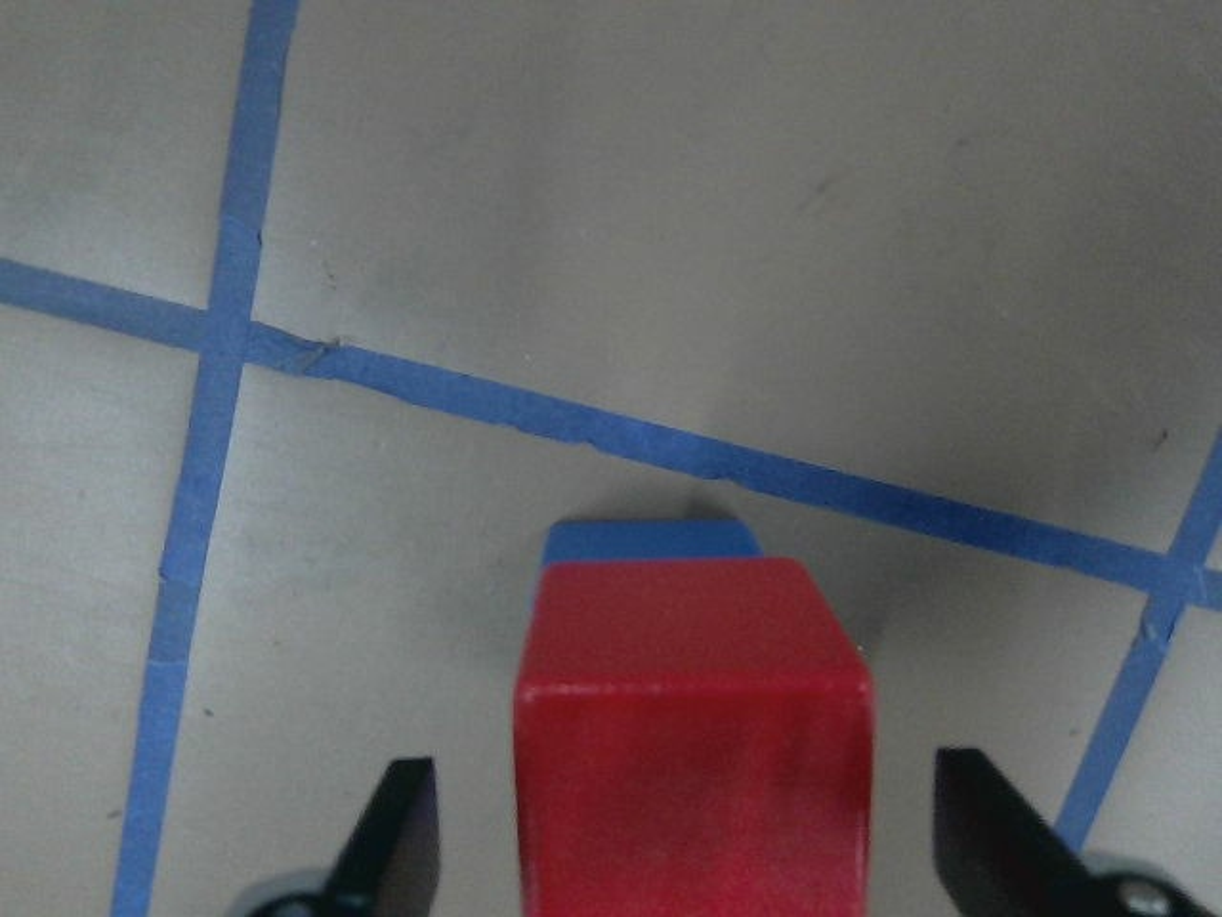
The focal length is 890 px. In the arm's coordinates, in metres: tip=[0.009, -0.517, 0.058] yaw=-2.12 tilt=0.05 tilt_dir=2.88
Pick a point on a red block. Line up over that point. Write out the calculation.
Red block: pixel (694, 738)
Where the gripper would land: (680, 778)
Error right in the picture ≈ 0.000 m
Error up in the picture ≈ 0.026 m
Picture right, in the arm's axes = (cos(yaw), sin(yaw)) = (cos(-2.12), sin(-2.12)) = (-0.522, -0.853)
Picture up, in the arm's axes = (-sin(yaw), cos(yaw)) = (0.853, -0.522)
Move = error right × picture right + error up × picture up = 0.000 × (-0.522, -0.853) + 0.026 × (0.853, -0.522) = (0.022, -0.014) m
New position = tip + move = (0.009, -0.517) + (0.022, -0.014) = (0.031, -0.531) m
Length of the move = √(0.022² + (-0.014)²) = 0.026 m
Already lined up (within 0.02 m)? 0.026 ≥ 0.02, so no
